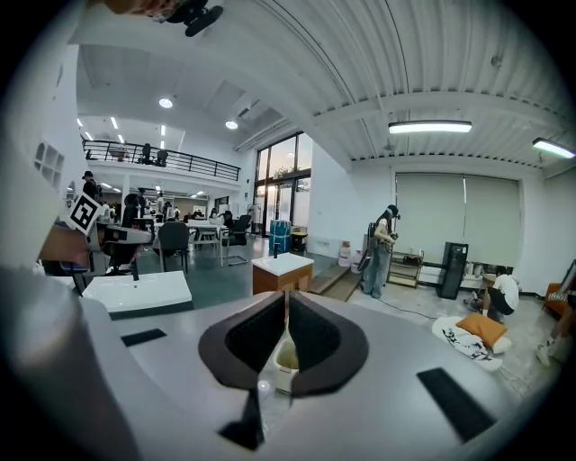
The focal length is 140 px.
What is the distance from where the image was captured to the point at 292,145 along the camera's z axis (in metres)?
5.121

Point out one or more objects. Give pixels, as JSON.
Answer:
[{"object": "bin", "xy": [285, 357]}]

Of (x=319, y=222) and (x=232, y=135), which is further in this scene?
(x=232, y=135)

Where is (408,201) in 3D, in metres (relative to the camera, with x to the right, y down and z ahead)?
(2.787, -0.604, 2.533)

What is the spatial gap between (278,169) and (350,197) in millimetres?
3465

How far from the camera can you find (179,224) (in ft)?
5.111

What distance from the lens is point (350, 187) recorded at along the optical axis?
3.347 meters

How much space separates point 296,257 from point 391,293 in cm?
203.7

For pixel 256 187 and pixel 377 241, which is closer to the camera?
pixel 377 241

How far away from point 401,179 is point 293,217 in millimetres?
3561

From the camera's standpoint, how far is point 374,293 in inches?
77.03

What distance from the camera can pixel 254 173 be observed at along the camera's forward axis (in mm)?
6517

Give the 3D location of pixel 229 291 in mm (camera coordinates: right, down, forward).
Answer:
(-756, 818, 1560)

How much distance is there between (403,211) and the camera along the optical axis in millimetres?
2605

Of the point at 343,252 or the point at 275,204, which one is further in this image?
the point at 275,204

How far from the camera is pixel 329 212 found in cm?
373.1

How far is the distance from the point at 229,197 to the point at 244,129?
4.084 meters

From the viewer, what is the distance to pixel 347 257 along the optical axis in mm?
2994
